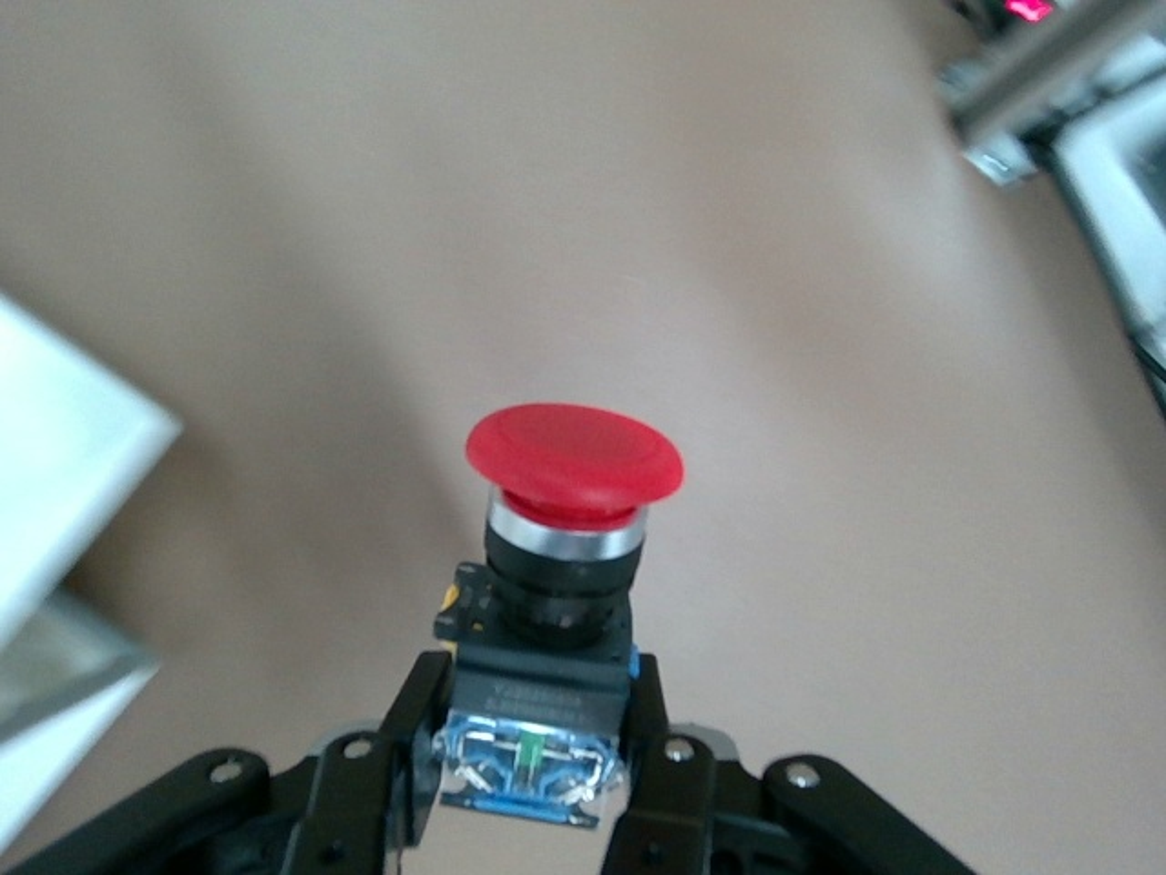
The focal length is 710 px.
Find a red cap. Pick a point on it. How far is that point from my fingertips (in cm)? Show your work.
Where the fingertips would meet: at (541, 697), depth: about 16.4 cm
Red cap: at (572, 465), depth: about 11.9 cm
Ahead = object depth - fingertip depth = 11.9 - 16.4 = -4.5 cm
Right of the fingertips: about 0.8 cm
Down from the fingertips: about -5.5 cm
Straight-line distance = sqrt(ahead^2 + right^2 + down^2) = sqrt((-4.5)^2 + 0.8^2 + (-5.5)^2) = 7.2 cm
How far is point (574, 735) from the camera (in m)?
0.129
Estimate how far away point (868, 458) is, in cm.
42.5
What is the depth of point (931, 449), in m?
0.430
